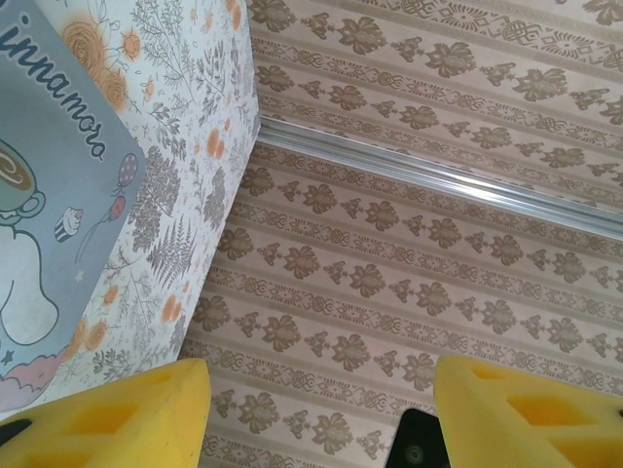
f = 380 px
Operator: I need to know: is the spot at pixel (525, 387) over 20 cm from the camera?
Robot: no
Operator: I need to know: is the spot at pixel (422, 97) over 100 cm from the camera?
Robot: no
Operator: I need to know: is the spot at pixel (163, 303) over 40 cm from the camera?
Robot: yes
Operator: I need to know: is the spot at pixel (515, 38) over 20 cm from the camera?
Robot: yes
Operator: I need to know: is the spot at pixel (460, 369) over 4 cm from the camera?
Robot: yes
